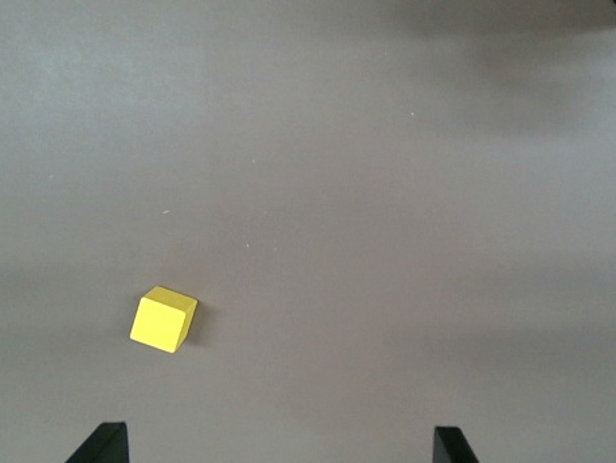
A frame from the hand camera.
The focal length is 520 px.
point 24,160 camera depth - 22.5 inches
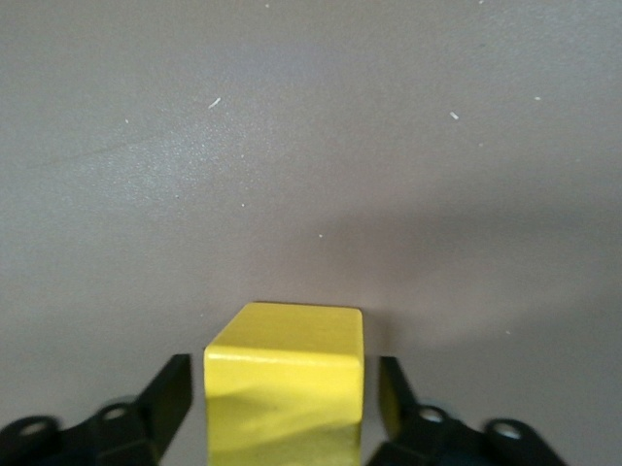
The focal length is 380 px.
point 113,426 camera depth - 4.1 inches
